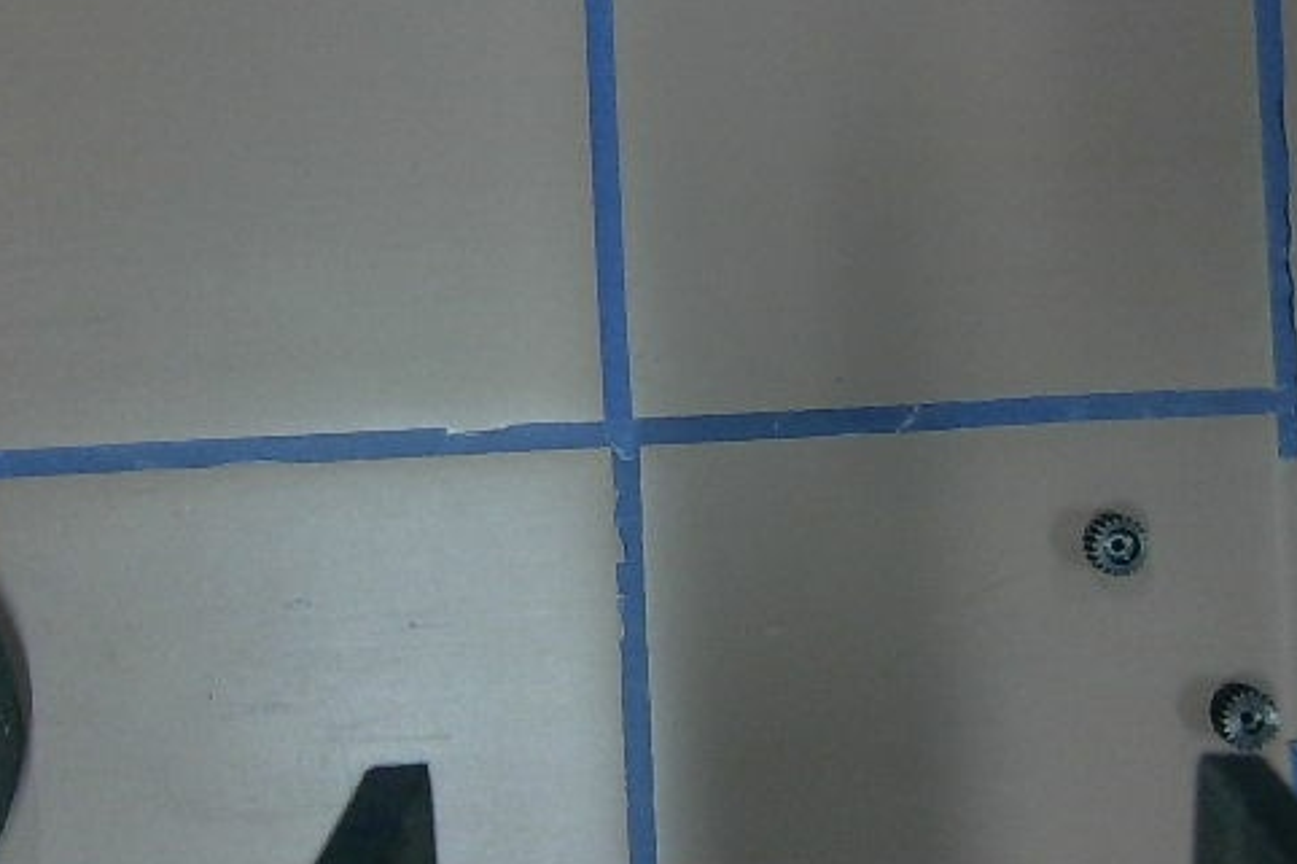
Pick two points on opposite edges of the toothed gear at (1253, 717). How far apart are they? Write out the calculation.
Actual span ≈ 2.4 cm
Opposite edges: (1212, 717), (1279, 717)
Span in the image = 1279 - 1212 = 67 px
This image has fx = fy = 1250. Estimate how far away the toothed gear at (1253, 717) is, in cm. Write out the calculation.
Depth = focal length · actual span / span in the image = 1250 · 2.4 / 67 = 44.8 cm
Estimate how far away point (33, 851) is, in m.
0.446
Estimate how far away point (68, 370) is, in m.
0.450
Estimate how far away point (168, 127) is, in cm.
45.3
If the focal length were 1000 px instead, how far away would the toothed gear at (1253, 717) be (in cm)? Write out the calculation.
Depth = focal length · actual span / span in the image = 1000 · 2.4 / 67 = 35.8 cm
